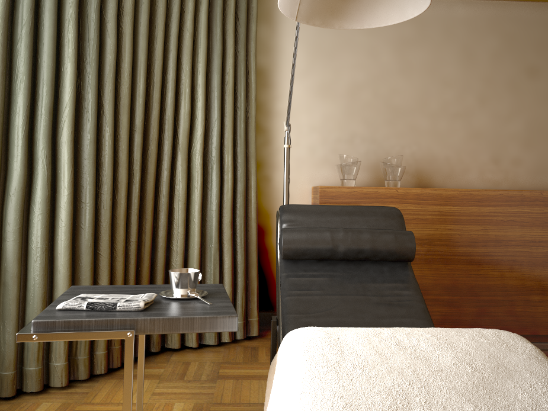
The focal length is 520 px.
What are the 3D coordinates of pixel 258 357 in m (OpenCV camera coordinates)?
(-0.08, 0.78, 2.78)

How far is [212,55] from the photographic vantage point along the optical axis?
2916mm

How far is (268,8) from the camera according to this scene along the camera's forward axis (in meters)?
3.33

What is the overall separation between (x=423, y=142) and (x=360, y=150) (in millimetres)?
421

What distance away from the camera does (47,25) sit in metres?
2.19

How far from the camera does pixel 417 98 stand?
3.37 meters

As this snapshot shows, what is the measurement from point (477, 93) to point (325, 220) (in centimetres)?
172

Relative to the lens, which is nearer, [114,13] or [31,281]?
[31,281]

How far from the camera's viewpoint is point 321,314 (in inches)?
78.0

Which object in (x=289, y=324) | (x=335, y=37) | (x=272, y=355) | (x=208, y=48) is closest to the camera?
(x=289, y=324)

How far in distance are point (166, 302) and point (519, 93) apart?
2.85 meters

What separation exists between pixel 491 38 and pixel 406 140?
898mm

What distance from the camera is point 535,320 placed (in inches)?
117

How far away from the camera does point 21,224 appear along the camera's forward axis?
7.15 feet

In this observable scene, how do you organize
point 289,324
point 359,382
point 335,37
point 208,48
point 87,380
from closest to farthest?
point 359,382 < point 289,324 < point 87,380 < point 208,48 < point 335,37

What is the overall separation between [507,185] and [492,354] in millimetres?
2478

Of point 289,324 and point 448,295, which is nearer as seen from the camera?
point 289,324

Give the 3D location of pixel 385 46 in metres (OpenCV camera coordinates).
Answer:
(0.74, -1.04, 3.36)

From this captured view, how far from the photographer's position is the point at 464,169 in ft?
11.1

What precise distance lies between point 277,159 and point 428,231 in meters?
1.04

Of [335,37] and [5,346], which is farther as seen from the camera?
[335,37]

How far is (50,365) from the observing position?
7.48 feet

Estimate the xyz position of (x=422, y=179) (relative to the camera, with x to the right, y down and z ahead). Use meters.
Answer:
(0.97, -0.17, 3.39)
